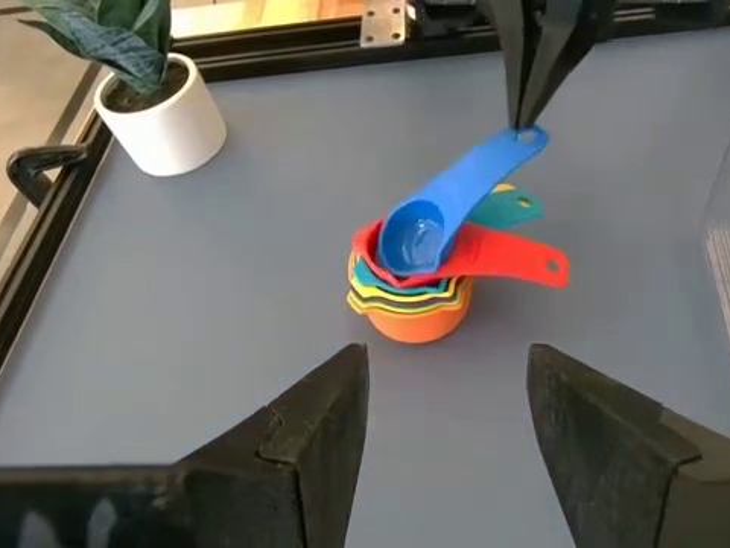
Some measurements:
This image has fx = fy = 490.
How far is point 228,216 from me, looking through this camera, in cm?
45.7 centimeters.

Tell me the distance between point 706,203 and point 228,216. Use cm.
40.7 centimeters.

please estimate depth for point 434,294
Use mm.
303 millimeters.

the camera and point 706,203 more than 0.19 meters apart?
Yes.

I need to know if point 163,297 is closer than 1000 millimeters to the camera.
Yes.

